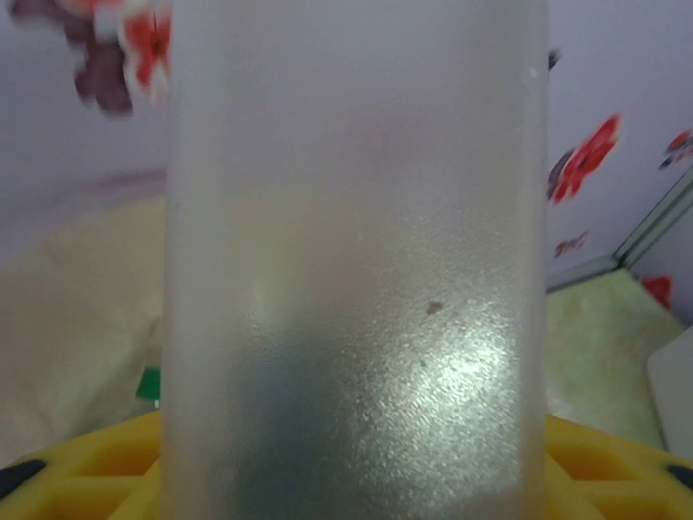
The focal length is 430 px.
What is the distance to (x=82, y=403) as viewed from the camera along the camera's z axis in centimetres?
25.7

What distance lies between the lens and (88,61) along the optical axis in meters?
0.215

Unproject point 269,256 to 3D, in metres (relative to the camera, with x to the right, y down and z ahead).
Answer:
(-0.011, 0.000, 0.058)

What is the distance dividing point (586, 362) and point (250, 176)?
0.631m

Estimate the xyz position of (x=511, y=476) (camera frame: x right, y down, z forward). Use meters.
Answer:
(0.023, 0.030, 0.058)

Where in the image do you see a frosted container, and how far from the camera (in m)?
[357, 271], 0.059 m

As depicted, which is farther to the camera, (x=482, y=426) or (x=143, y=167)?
(x=143, y=167)

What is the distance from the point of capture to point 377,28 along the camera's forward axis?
0.059m

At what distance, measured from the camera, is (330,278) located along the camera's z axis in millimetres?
59

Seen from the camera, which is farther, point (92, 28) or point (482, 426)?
point (92, 28)

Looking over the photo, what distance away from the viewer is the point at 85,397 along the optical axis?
25.8cm

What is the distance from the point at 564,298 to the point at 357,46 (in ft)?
2.218

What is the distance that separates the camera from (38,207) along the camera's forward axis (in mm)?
256

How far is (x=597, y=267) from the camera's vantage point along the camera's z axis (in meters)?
0.713

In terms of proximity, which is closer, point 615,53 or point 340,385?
point 340,385

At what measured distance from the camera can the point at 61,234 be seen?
0.201 meters

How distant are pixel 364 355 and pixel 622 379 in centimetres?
63.5

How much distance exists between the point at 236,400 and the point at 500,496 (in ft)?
0.126
